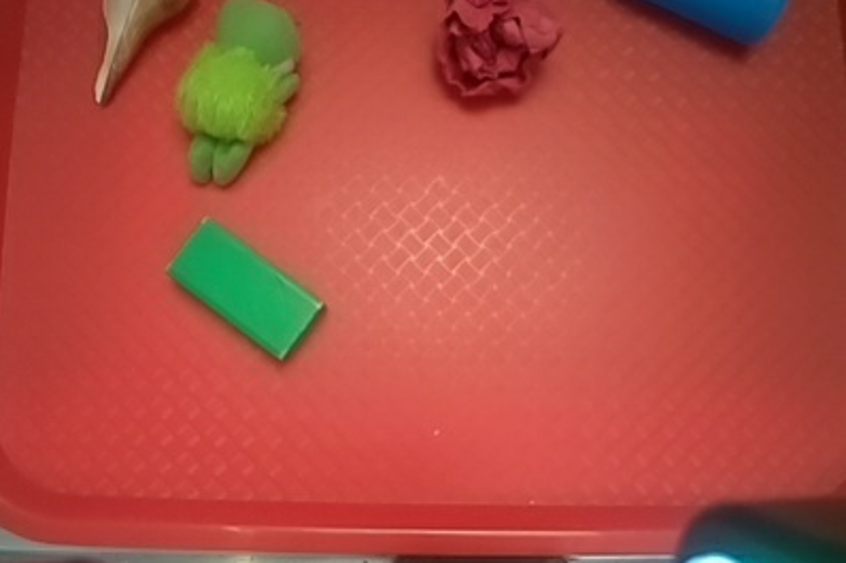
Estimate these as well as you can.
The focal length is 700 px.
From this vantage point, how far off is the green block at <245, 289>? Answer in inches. 11.5 inches
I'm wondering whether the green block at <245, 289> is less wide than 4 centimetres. Yes
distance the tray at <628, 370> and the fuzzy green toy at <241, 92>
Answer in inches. 7.8 inches
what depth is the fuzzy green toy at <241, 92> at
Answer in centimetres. 28.3 centimetres
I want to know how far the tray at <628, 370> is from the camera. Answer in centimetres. 29.8 centimetres
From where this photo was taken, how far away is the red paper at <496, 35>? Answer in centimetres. 29.0 centimetres
